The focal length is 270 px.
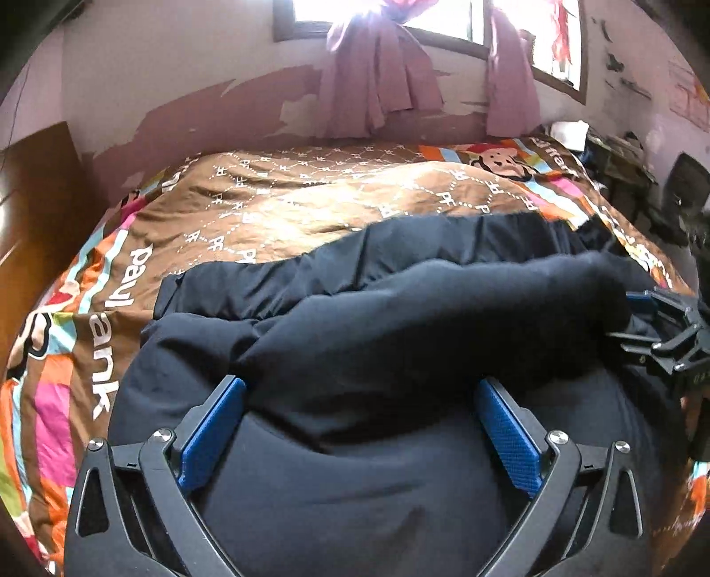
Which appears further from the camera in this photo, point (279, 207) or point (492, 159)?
point (492, 159)

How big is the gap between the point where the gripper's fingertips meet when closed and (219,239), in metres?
0.312

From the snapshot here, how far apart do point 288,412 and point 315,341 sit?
0.034 m

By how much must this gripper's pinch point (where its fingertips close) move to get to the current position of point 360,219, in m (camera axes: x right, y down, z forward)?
(0.006, -0.151, 0.263)

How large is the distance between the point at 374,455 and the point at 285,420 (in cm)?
4.1

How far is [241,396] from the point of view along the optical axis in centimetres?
10.9

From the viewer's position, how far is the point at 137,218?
1.542 ft

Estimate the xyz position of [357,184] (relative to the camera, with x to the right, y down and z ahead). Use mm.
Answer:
(2, -205, 464)

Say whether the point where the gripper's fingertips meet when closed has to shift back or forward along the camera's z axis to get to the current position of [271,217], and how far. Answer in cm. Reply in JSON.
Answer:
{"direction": "forward", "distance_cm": 24.7}

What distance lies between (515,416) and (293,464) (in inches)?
3.30

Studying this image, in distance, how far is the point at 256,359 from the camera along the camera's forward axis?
11.4 centimetres

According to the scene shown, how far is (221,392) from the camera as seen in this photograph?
0.095 meters

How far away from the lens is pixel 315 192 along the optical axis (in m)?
0.442

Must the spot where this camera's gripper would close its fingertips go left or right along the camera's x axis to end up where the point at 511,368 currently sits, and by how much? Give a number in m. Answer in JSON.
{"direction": "right", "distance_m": 0.073}

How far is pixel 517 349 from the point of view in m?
0.106

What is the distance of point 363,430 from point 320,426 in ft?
0.058

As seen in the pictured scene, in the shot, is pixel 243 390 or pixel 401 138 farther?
pixel 401 138

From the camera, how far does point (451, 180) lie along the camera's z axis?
0.435 meters

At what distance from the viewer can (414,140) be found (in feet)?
2.994

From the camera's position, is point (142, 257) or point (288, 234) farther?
point (142, 257)

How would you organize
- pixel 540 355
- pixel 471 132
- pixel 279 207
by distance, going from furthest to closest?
1. pixel 471 132
2. pixel 279 207
3. pixel 540 355

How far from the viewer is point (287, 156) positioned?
0.731m

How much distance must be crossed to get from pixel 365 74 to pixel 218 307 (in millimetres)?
923

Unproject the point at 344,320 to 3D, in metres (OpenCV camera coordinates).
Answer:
(-0.005, 0.009, 0.111)

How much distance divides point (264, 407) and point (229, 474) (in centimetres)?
3.7

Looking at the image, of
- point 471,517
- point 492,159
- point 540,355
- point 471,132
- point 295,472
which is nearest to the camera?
point 471,517

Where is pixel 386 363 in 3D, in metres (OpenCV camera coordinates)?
(0.012, 0.026, 0.105)
